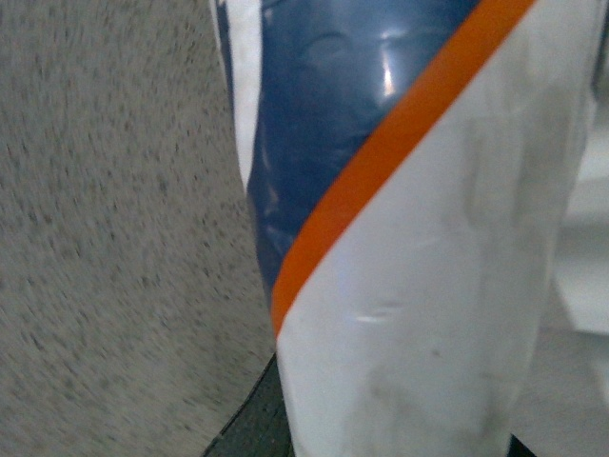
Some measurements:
1. Compute the depth of the point at (441, 151) in camera coordinates.
a: 121 mm
b: 73 mm
c: 202 mm
d: 44 mm
b
2. Figure out whether the point at (242, 251) or the point at (466, 333) is nearer the camera.
a: the point at (242, 251)
b: the point at (466, 333)
b
3. How far is the point at (453, 253) away from the point at (242, 251)?
a: 148 mm
b: 248 mm
a
4. Report the depth value at the point at (453, 253).
a: 158 mm
b: 74 mm
c: 340 mm
b
5. I'd like to know which is nearer the camera: the point at (222, 196) or the point at (31, 135).
a: the point at (31, 135)
b: the point at (222, 196)
a
6. what depth is the point at (63, 356) at
a: 98 mm
b: 39 mm
c: 61 mm
d: 156 mm
d
7. Next, the distance between the point at (466, 333) and the point at (31, 135).
a: 354 mm
b: 181 mm
c: 691 mm
d: 93 mm
b
